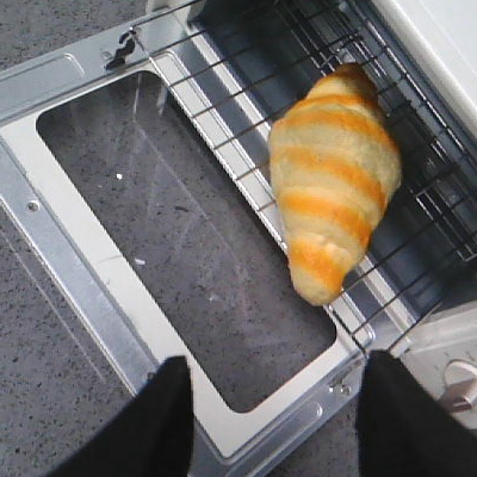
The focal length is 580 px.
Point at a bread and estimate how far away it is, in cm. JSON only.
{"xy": [335, 161], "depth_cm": 31.5}
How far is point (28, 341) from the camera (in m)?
0.341
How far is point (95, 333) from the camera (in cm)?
32.3
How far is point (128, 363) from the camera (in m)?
0.324
